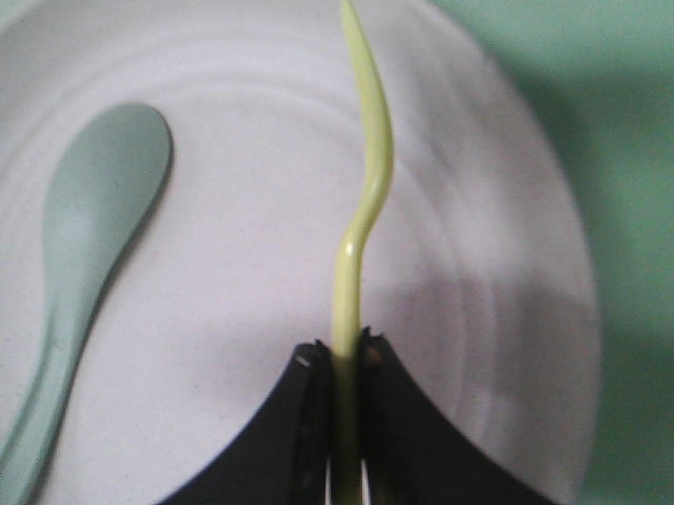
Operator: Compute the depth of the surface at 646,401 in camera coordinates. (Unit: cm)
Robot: 14.7cm.
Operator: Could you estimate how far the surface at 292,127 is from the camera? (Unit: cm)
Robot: Somewhere near 17.0cm.
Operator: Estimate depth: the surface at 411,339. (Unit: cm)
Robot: Estimated at 16.1cm.
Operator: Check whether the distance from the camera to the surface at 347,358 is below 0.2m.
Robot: Yes.
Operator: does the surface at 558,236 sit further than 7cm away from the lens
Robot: Yes.
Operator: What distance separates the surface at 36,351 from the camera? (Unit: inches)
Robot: About 7.1in.
